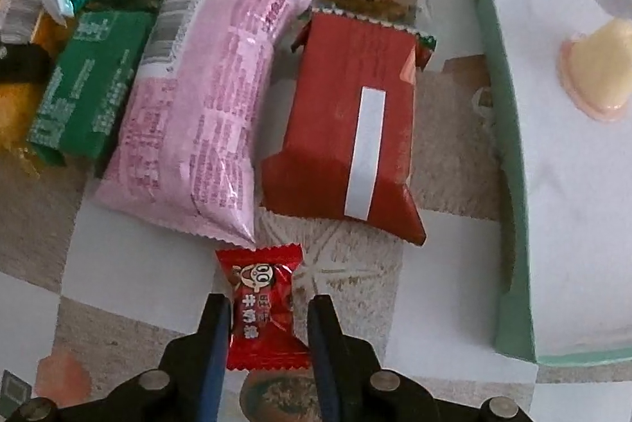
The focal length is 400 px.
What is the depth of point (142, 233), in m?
0.152
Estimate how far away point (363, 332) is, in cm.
13.2
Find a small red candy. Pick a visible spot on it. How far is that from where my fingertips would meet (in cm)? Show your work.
Where the fingertips would meet: pixel (267, 310), depth ≈ 12.9 cm
Small red candy: pixel (262, 341), depth ≈ 11.7 cm
Ahead = object depth - fingertip depth = 11.7 - 12.9 = -1.2 cm
Right of the fingertips ≈ -0.2 cm
Down from the fingertips ≈ 0.7 cm
Total distance = √(ahead² + right² + down²) = √((-1.2)² + (-0.2)² + 0.7²) = 1.4 cm
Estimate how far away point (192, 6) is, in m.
0.131
